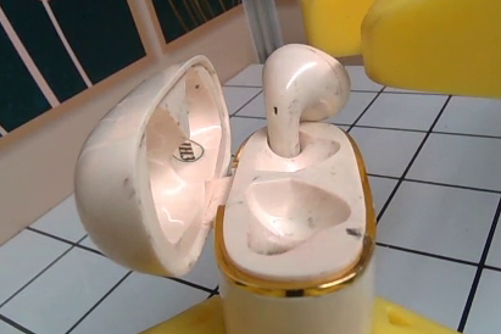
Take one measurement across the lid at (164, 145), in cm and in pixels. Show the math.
Real size ≈ 4.1 cm
Endpoints: (115, 260), (204, 56)
Size in the image = sqrt((204 - 115)^2 + (260 - 56)^2) = 223 px
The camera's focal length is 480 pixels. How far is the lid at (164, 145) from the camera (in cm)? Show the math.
Depth = focal length * real size / size in the image = 480 * 4.1 / 223 = 8.8 cm
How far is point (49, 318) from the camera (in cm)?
43.5
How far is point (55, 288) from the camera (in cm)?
47.0
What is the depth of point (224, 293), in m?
0.06
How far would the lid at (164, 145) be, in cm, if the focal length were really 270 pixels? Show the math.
Depth = focal length * real size / size in the image = 270 * 4.1 / 223 = 5.0 cm
